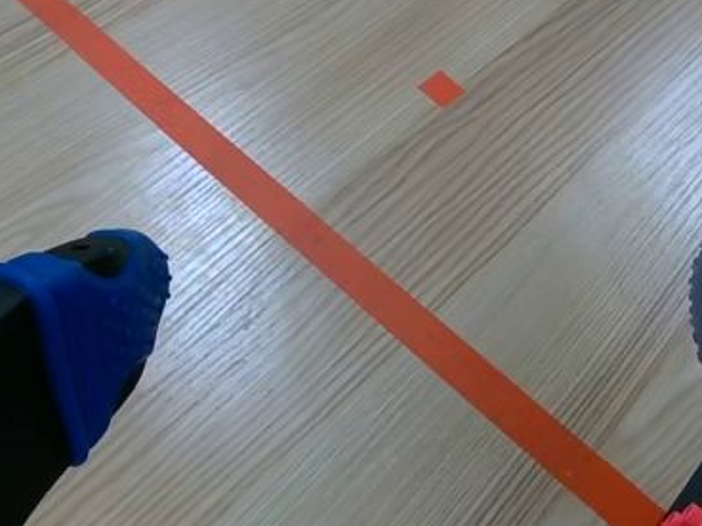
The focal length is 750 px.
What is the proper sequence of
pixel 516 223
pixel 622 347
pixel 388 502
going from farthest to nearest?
pixel 516 223, pixel 622 347, pixel 388 502

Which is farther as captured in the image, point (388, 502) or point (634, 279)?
point (634, 279)

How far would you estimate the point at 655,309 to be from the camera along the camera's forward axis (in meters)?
0.333

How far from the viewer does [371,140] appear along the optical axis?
37.0cm

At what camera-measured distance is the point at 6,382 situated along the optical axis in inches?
3.36

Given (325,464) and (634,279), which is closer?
(325,464)

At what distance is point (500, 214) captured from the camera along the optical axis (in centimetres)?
35.3

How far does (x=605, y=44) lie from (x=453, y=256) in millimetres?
165

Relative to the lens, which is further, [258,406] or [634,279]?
[634,279]

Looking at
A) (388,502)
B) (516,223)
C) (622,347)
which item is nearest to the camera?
(388,502)

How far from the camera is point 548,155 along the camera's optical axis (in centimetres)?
37.1

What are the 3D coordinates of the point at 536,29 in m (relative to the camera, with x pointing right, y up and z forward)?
(0.104, 0.130, 0.410)

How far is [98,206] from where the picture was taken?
1.140 feet

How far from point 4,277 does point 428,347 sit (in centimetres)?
24.6

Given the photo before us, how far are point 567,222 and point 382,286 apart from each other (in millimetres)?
96

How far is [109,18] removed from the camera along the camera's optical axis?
1.319 feet

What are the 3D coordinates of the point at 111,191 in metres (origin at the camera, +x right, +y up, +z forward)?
(-0.111, 0.034, 0.351)

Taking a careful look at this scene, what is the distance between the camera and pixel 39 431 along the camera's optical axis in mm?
92

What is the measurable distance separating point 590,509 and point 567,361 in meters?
0.061

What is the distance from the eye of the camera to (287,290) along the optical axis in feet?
1.087

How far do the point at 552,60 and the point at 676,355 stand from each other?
0.566ft

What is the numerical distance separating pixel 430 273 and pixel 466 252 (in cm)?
2.0

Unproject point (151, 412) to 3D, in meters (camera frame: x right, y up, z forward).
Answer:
(-0.080, -0.060, 0.304)
